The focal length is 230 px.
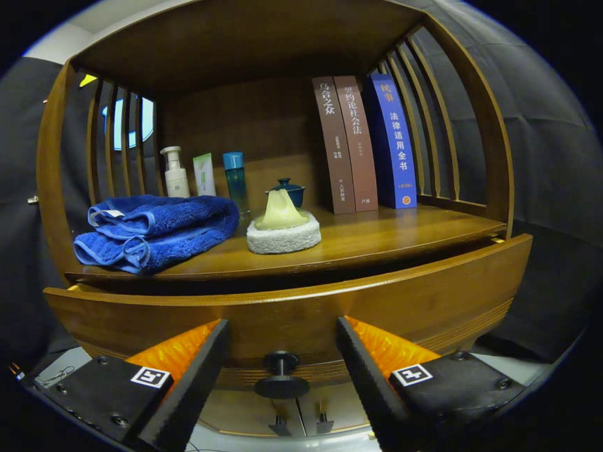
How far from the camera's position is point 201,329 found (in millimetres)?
114

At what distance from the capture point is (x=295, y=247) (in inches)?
8.15

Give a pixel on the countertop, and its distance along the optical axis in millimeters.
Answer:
(392, 236), 216 millimeters

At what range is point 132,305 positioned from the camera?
120 mm

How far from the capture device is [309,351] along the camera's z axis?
0.135 metres

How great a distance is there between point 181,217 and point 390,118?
1.117ft

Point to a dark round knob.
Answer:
[281,375]

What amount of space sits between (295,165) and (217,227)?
0.290m

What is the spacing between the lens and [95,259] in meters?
0.179

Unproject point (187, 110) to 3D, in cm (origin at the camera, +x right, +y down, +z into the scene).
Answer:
(-27.8, -33.4, 45.2)

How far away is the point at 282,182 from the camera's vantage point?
40.9 cm

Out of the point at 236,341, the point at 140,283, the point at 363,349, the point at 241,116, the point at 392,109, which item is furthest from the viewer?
the point at 241,116

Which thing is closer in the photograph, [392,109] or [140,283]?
[140,283]

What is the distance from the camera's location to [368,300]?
0.435 feet

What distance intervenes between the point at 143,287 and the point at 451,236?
0.984 feet

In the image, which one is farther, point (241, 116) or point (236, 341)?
point (241, 116)

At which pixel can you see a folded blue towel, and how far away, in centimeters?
(156,229), 19.4 centimeters

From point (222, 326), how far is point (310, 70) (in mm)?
585

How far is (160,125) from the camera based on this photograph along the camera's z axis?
445 mm

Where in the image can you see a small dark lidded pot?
(298,195)

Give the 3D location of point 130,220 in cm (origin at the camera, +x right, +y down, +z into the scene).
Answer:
(-19.8, -0.9, 21.5)
